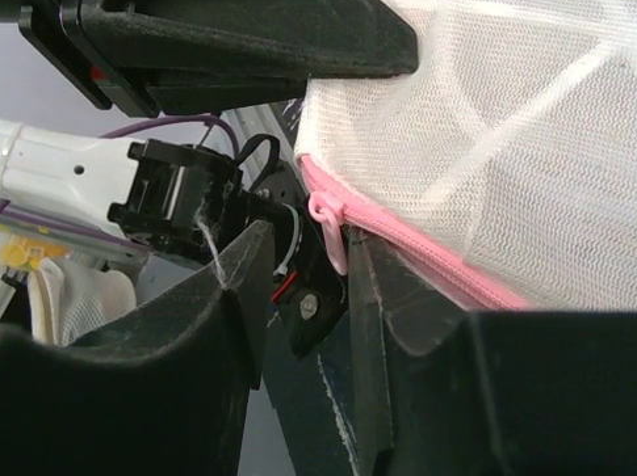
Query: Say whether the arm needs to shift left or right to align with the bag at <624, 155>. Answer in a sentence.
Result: I'm going with right.
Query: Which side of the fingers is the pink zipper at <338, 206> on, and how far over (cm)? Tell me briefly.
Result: For the pink zipper at <338, 206>: 0.8 centimetres to the right.
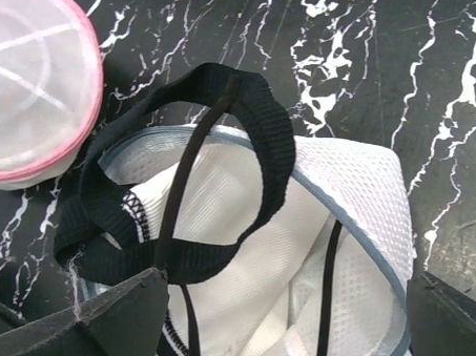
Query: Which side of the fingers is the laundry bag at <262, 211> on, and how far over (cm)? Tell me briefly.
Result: For the laundry bag at <262, 211>: 0.9 centimetres to the left.
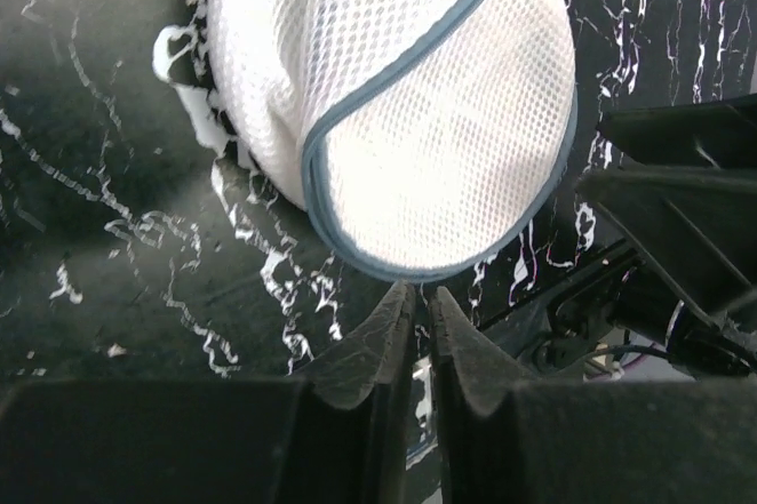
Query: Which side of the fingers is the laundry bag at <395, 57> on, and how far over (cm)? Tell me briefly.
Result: For the laundry bag: 0.9 centimetres to the left.
